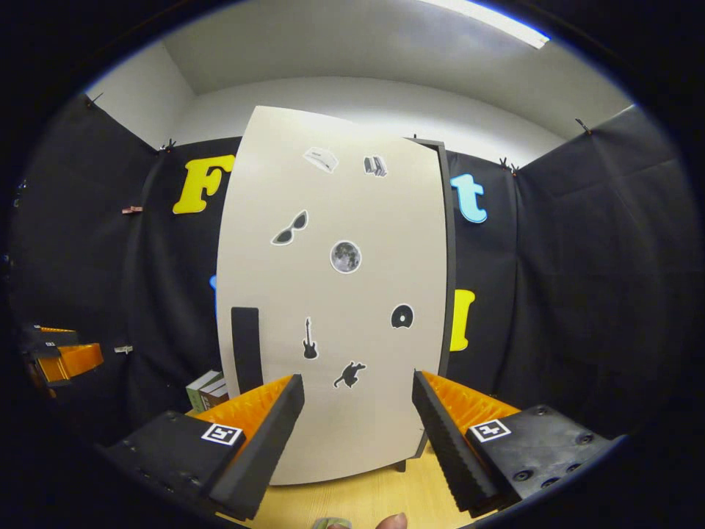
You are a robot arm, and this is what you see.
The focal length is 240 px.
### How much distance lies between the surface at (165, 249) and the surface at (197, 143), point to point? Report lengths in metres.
0.623

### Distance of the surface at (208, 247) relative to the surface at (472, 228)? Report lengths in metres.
1.171

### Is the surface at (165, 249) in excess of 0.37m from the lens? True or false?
True.

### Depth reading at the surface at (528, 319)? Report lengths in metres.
0.899

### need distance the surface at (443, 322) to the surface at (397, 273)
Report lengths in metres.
0.143

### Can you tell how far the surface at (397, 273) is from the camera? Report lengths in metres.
0.368

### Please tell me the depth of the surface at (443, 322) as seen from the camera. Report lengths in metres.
0.397

